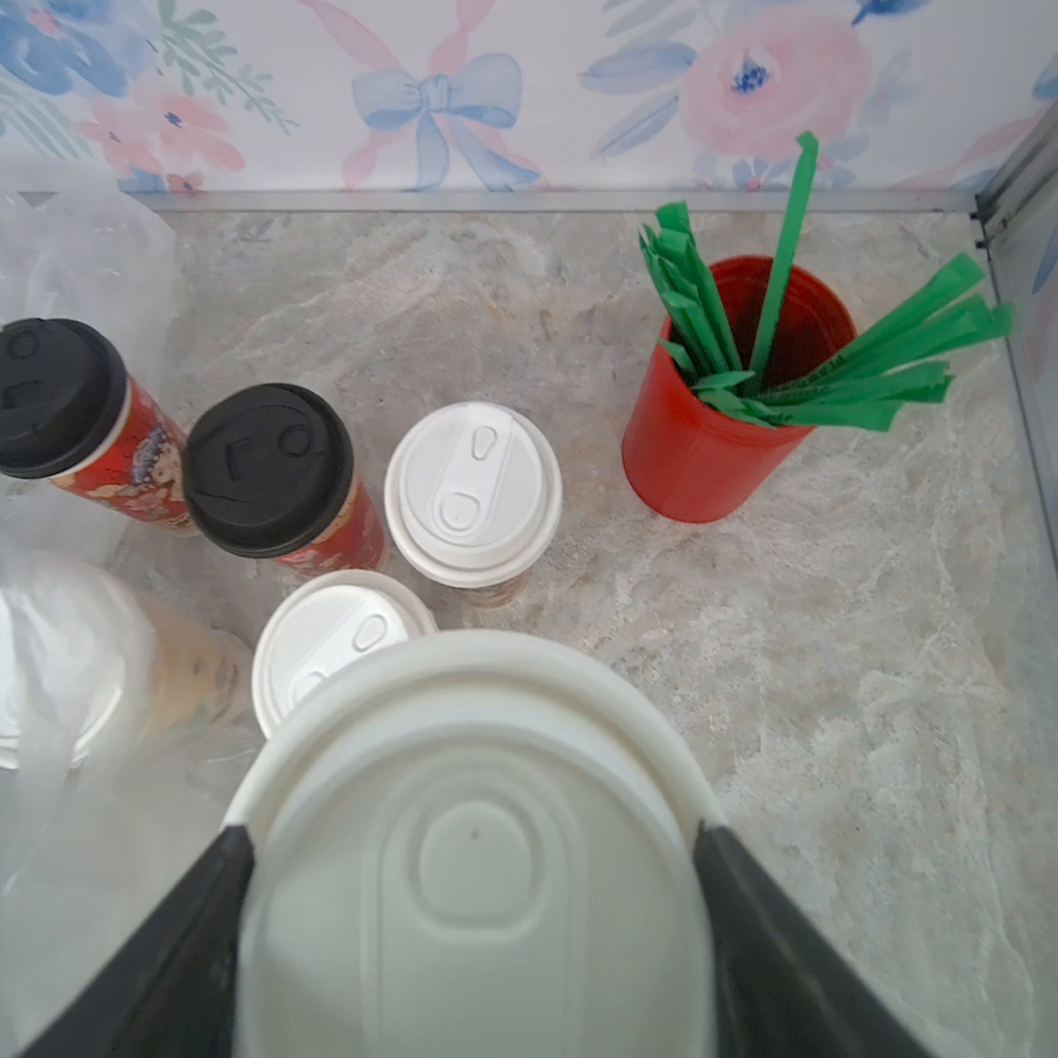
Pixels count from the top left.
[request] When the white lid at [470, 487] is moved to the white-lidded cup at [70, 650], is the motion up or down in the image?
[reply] down
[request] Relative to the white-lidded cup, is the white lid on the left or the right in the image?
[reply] right
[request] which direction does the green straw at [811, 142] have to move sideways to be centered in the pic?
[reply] left
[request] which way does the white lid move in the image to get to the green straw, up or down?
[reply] up
